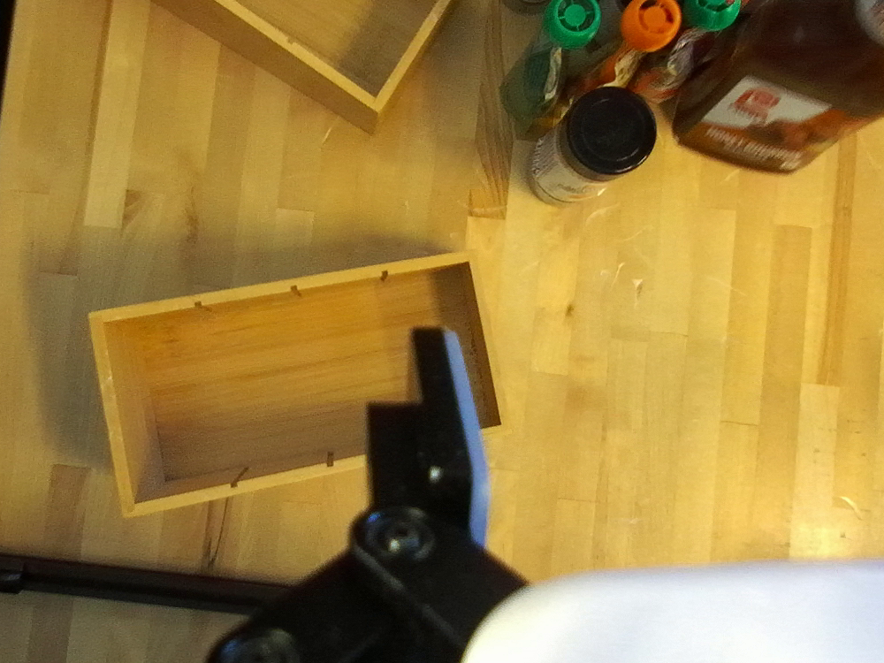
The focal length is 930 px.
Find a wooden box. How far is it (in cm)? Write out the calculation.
Location: (245, 371)
Edge pixels: (105, 415), (486, 347)
Size in pixels = √((486 − 105)² + (415 − 347)²) = 387 px
Physical size ≈ 26.2 cm
Distance = focal length × physical size ÷ size in pixels = 930 × 26.2 ÷ 387 = 63.0 cm
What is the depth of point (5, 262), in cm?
68.6
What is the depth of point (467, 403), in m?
0.125
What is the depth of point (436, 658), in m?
0.096
